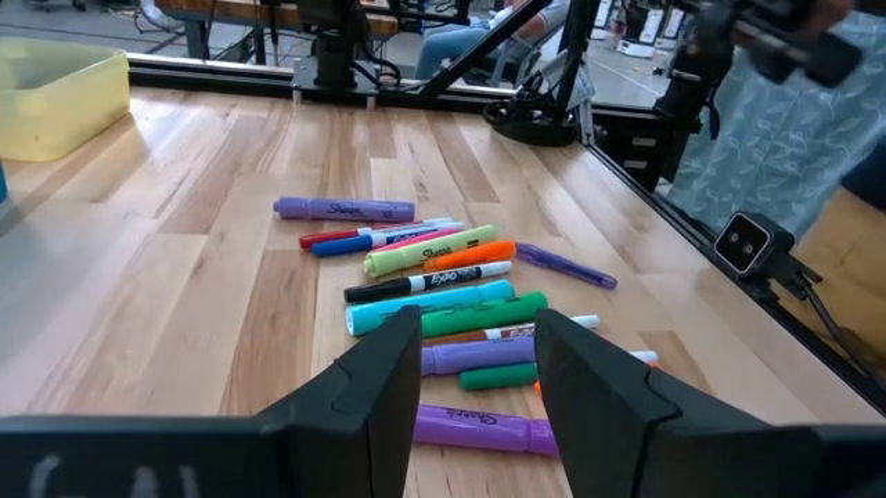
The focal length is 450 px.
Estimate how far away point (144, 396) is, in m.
0.235
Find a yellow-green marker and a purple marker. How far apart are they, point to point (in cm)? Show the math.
Yellow-green marker: pixel (385, 262), depth: about 34.4 cm
Purple marker: pixel (447, 426), depth: about 23.0 cm
Difference across the image: about 9.5 cm
Depth difference = 34.4 - 23.0 = 11.4 cm
Total distance = sqrt(difference across the image^2 + depth difference^2) = sqrt(9.5^2 + 11.4^2) = 14.8 cm
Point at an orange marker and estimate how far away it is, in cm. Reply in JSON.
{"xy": [496, 251], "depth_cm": 38.2}
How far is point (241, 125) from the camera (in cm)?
56.8
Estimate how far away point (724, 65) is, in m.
0.783
